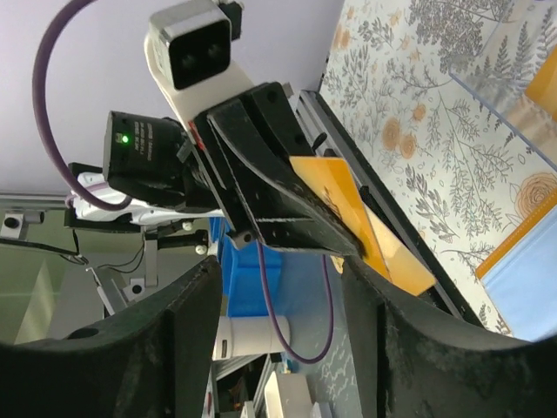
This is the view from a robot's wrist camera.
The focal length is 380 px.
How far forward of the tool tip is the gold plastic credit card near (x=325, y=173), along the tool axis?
61 mm
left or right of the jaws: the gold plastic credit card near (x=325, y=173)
Right
